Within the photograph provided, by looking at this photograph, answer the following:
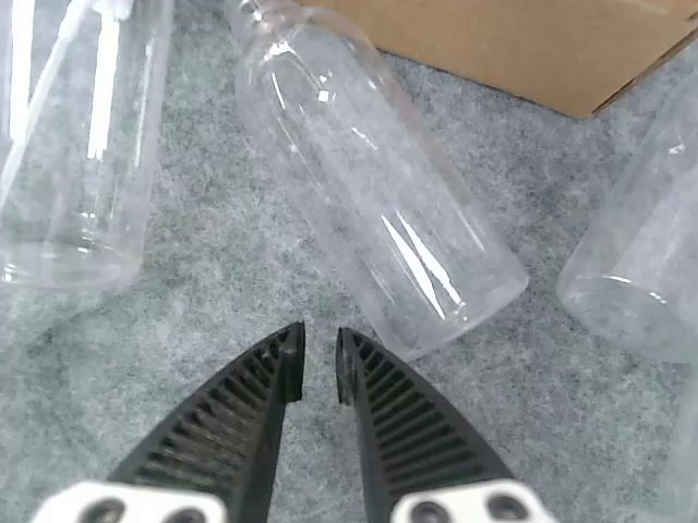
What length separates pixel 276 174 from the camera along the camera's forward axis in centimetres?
16.2

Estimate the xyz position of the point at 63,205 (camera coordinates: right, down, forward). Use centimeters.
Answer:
(-8.8, -1.7, 14.8)

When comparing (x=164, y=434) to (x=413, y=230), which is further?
(x=413, y=230)

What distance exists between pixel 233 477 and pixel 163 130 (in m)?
0.122

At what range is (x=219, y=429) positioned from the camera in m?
0.088

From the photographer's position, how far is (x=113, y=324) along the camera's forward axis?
14.8cm

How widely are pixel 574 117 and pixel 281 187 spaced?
0.107 m

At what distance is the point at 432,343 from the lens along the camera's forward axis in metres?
0.151

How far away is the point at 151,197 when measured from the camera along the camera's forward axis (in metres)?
0.157

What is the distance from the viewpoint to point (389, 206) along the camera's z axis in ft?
0.510

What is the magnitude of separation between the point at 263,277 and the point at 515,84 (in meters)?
0.110

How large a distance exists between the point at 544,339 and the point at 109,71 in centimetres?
15.9

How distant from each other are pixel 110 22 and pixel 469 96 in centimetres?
12.0

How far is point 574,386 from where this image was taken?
0.497 feet

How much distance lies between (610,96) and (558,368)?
0.093m

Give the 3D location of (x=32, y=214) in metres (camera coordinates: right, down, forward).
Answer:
(-0.097, -0.014, 0.147)

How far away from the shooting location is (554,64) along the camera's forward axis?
0.160 m

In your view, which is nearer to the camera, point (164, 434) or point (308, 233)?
point (164, 434)

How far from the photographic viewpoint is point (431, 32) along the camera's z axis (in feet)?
0.541

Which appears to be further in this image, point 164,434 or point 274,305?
point 274,305

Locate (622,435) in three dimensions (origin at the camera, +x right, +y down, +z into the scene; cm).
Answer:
(8.0, 5.3, 15.1)
